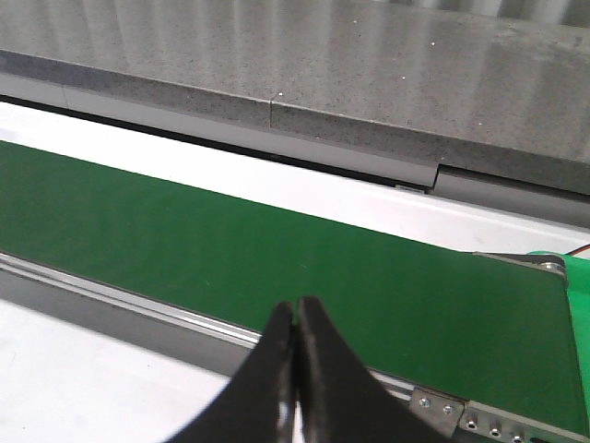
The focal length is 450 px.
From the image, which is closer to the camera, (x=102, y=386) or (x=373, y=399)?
(x=373, y=399)

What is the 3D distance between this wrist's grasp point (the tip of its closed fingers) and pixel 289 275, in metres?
0.232

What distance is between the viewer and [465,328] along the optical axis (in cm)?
31.9

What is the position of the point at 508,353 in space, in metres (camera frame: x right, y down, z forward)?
(0.140, 0.094, 0.305)

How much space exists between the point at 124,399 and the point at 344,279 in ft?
0.593

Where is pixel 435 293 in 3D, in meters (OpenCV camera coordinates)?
(0.103, 0.061, 0.342)

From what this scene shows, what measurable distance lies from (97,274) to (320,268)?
6.56 inches

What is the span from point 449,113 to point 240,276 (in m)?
0.336

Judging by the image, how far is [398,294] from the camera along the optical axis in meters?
0.339

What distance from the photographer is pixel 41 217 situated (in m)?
0.376

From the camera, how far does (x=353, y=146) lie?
1.773ft

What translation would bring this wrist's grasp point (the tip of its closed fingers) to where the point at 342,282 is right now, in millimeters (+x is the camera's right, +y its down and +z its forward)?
(33, 22, 228)

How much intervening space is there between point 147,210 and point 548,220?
43.7 cm

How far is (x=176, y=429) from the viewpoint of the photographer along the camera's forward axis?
31.1cm

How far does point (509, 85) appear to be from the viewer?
1.980ft

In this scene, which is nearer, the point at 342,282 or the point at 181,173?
the point at 342,282

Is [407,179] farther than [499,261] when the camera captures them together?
Yes

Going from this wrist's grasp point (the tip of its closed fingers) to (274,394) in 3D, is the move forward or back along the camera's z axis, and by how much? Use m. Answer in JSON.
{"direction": "back", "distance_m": 0.044}

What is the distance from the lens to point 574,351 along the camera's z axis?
12.27 inches

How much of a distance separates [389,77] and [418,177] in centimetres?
15.1

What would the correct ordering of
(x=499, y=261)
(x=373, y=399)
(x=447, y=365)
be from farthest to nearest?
(x=499, y=261) → (x=447, y=365) → (x=373, y=399)

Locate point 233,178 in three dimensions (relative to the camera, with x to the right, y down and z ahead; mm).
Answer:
(-80, -41, 554)

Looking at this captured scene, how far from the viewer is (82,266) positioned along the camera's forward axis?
0.338m

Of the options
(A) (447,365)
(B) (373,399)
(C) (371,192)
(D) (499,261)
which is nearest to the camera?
(B) (373,399)

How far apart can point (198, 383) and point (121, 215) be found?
0.503ft

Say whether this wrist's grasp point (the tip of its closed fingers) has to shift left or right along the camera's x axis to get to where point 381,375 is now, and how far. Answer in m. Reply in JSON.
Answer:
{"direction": "right", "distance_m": 0.052}

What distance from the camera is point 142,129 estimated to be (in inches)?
25.24
